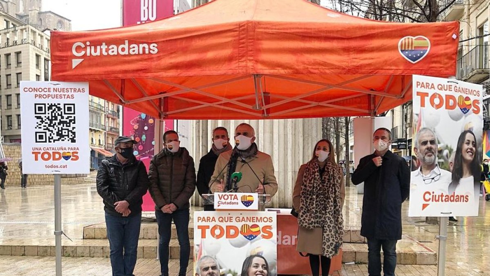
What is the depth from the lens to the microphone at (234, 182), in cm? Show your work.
Edge pixels: (237, 171), (232, 191)
True span across the view ≈ 20.8 cm
Apparent span = √((237 − 232)² + (191 − 171)²) = 21 px
Focal length ≈ 410 px
Distance = focal length × true span ÷ apparent span = 410 × 20.8 ÷ 21 = 406.1 cm
